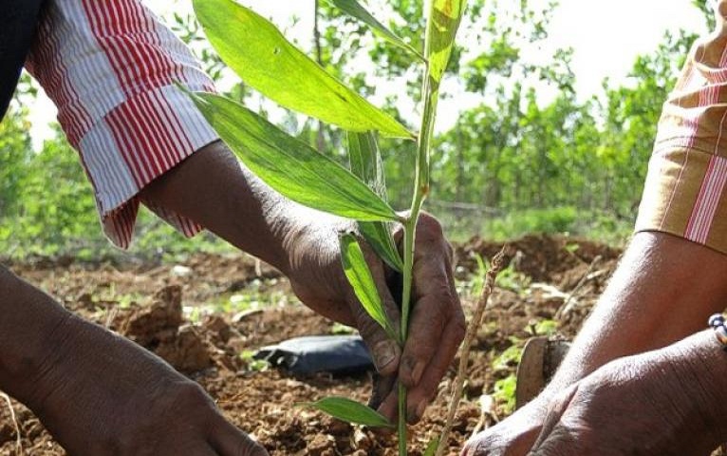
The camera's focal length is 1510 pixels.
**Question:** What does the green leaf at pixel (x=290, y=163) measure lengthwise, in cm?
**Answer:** About 11.9cm.

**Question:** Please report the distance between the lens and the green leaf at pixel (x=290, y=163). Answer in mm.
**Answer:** About 748mm.

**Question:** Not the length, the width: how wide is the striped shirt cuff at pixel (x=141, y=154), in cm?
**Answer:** About 10.3cm.

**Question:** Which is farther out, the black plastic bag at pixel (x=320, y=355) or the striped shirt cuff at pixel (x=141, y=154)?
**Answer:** The black plastic bag.

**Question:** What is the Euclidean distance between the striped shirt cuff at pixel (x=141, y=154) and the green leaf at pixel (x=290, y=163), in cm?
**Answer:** About 24.0cm.

